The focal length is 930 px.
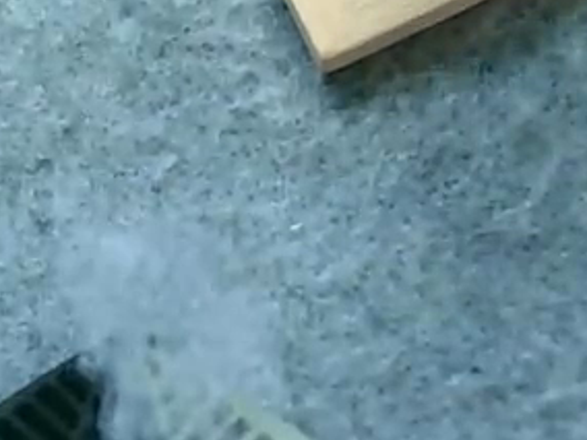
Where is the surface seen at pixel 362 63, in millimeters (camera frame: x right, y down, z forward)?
(9, -22, 132)

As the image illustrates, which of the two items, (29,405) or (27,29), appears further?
(27,29)

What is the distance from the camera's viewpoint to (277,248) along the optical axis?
0.429 ft

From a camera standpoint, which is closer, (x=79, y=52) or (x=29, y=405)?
(x=29, y=405)

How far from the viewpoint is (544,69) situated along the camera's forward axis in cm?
13.2

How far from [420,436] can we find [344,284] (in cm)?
2.3

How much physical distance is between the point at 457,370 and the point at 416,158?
0.096 ft

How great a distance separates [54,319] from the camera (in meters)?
0.131

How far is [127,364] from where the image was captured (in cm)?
11.9

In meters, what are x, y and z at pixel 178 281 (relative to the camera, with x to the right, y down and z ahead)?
(-0.016, 0.008, 0.126)

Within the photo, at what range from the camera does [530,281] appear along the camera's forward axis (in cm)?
12.9

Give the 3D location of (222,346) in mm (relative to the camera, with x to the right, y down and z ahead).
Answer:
(-9, 17, 122)

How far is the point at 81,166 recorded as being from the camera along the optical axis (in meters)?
0.132

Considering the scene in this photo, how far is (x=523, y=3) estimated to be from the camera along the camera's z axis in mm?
132

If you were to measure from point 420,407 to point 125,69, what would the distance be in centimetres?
6.3

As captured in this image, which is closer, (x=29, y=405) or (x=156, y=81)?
(x=29, y=405)

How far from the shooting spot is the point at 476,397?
129mm

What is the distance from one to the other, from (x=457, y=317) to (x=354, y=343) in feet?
0.047

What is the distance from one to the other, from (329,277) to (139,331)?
0.090 feet

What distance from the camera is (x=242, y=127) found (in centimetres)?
13.2
